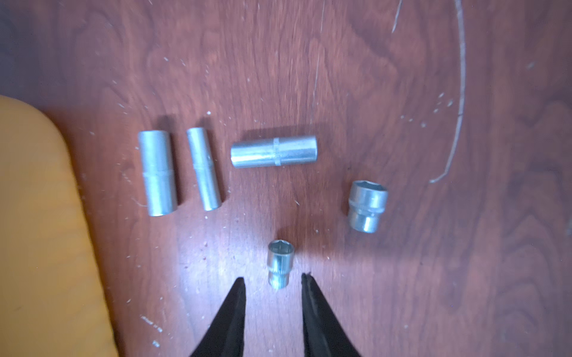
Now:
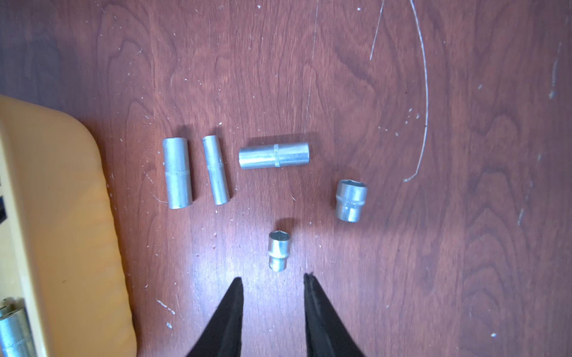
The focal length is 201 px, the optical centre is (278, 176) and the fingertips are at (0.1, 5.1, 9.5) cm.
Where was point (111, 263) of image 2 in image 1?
[86, 277]
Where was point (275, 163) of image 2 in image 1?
[275, 161]
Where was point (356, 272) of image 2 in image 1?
[370, 287]
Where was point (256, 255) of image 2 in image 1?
[254, 267]
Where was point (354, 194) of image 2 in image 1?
[372, 200]
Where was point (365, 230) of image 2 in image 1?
[382, 240]
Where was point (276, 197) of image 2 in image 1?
[276, 201]
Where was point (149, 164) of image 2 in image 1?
[125, 161]
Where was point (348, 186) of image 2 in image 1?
[364, 189]
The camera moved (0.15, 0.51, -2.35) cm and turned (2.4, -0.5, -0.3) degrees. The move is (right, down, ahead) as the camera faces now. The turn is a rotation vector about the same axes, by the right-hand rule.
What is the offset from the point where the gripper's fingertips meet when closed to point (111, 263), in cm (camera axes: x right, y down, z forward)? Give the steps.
In image 1: (86, 277)
Lens distortion: small
Corrected for the turn = (86, 277) rotated by (-2.4, 0.5, 0.3) degrees = (85, 286)
Disparity in x = 85 − 111 = -26 px
Pixels from centre = 85 − 278 = -193 px
Depth = (focal length × move right − pixels from centre × move ahead) / disparity = (201 × 0.15 − (-193) × (-2.35)) / (-26) = (30.15 − 453.55) / (-26) = -423.4 / (-26) = 16.3 cm
Right of the camera ≈ -13.6 cm
Down from the camera ≈ 6.7 cm
Offset = (right, down, depth) − fingertips = (-13.6, 6.7, 16.3) − (0.1, 5.1, 9.5) = (-13.7, 1.6, 6.8) cm
Between the fingers? no
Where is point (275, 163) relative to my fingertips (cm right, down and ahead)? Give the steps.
In image 1: (275, 161)
Lens distortion: small
Corrected for the turn = (275, 161) rotated by (-2.4, 0.5, 0.3) degrees = (277, 169)
Disparity in y = 169 − 163 = 6 px, too small to triangulate
Estimated depth ≈ 13.4 cm
Right of the camera = (x − centre x) × depth / focal length = (275 − 278) × 13.4 / 201 = -0.2 cm
Down from the camera = (y − centre y) × depth / focal length = (163 − 176) × 13.4 / 201 = -0.9 cm
Offset = (right, down, depth) − fingertips = (-0.2, -0.9, 13.4) − (0.1, 5.1, 9.5) = (-0.3, -6.0, 3.9) cm
Between the fingers? no
